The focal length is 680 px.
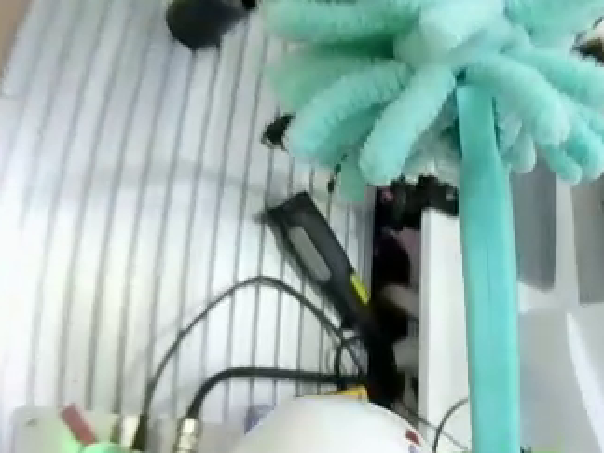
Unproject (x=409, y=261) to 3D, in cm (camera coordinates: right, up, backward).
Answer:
(13.4, -4.4, -84.1)

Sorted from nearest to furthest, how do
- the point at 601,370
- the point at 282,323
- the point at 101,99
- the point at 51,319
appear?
the point at 601,370
the point at 51,319
the point at 101,99
the point at 282,323

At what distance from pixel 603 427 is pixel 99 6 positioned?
685mm

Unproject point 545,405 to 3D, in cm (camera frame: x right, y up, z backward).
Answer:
(22.8, -16.7, -59.1)

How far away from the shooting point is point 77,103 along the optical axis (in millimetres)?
681

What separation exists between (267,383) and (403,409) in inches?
6.20

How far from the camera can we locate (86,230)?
2.159 feet

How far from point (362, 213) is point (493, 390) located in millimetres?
754

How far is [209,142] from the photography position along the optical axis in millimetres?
769

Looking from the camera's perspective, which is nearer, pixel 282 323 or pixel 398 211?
pixel 282 323

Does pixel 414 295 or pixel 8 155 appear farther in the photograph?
pixel 414 295

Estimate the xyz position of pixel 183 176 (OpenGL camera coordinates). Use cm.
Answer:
(-13.1, 5.7, -73.8)

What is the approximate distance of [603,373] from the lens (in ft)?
1.768

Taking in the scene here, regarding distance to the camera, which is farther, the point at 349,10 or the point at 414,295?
the point at 414,295

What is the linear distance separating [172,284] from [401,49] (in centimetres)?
59.4

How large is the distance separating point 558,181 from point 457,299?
1.015ft

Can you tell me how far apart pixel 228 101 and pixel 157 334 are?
290mm

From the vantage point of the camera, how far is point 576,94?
0.434 feet

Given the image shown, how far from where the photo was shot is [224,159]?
2.544 feet

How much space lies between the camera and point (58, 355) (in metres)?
0.610

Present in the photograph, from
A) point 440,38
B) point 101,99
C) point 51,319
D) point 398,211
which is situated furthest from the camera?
point 398,211

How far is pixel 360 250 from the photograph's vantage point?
0.850 m

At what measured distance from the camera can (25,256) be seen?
61.4cm
